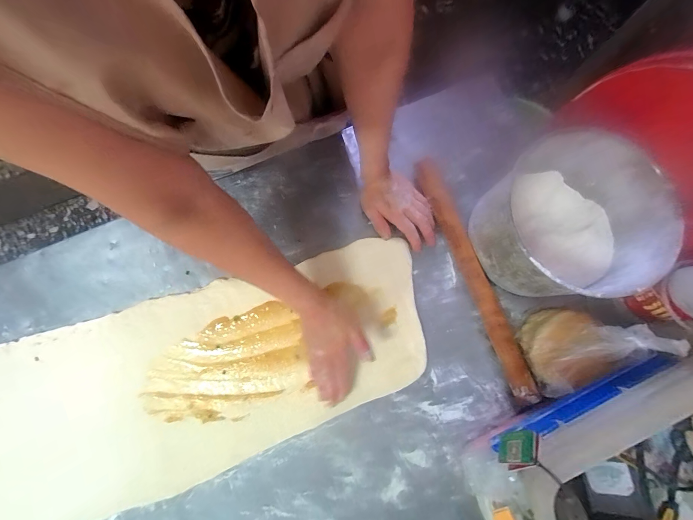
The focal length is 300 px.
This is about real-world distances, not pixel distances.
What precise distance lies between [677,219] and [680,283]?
0.268 feet

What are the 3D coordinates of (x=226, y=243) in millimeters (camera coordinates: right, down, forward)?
(-133, -19, 333)

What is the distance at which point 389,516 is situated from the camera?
42.9 cm

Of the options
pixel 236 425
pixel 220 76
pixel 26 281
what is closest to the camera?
pixel 220 76

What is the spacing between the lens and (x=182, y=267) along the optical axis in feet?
1.628

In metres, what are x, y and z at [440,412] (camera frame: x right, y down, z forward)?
(0.144, 0.234, 0.460)

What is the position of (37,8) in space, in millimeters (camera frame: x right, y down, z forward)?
(-138, -112, 134)

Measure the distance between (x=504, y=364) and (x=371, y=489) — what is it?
0.271 metres

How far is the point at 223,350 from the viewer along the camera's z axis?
0.473 metres

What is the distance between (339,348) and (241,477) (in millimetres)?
251

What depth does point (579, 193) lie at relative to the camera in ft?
1.568

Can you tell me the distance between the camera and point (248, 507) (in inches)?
17.39

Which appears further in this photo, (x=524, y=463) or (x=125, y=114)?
(x=524, y=463)

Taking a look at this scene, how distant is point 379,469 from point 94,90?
531 mm

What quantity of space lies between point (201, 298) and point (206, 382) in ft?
0.432

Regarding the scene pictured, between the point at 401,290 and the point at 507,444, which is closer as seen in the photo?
the point at 507,444

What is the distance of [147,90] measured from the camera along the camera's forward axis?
0.194 metres

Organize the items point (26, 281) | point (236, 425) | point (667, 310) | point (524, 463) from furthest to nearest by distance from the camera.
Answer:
point (26, 281)
point (236, 425)
point (667, 310)
point (524, 463)

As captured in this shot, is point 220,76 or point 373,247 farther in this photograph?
point 373,247

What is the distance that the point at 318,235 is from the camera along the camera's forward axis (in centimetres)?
52.1

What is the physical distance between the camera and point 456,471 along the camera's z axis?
0.442 m

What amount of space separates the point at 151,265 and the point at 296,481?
0.409 m

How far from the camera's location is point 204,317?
1.580 ft
